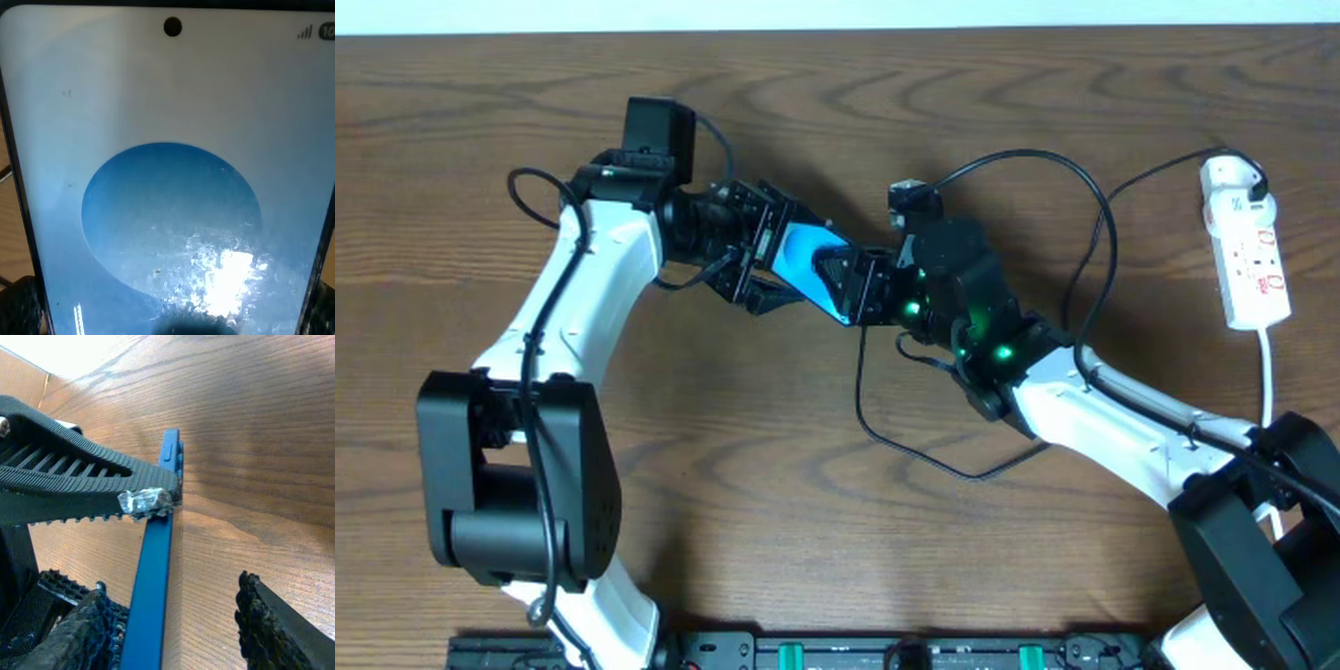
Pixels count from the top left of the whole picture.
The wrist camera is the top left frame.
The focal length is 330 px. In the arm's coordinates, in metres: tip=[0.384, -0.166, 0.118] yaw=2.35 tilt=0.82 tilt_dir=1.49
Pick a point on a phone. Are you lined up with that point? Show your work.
Phone: at (175, 182)
Where the gripper would land, going straight down: (174, 298)
Offset right in the picture ≈ 0.010 m
Offset up in the picture ≈ 0.038 m
Picture right, in the arm's axes = (cos(yaw), sin(yaw)) = (cos(2.35), sin(2.35)) = (-0.703, 0.711)
Picture up, in the arm's axes = (-sin(yaw), cos(yaw)) = (-0.711, -0.703)
Move = offset right × picture right + offset up × picture up = 0.010 × (-0.703, 0.711) + 0.038 × (-0.711, -0.703) = (-0.034, -0.020) m
Target = tip + move = (0.384, -0.166) + (-0.034, -0.020) = (0.350, -0.186) m
Length of the move = √((-0.034)² + (-0.020)²) = 0.039 m
Lined up (within 0.02 m)? 0.039 ≥ 0.02, so no
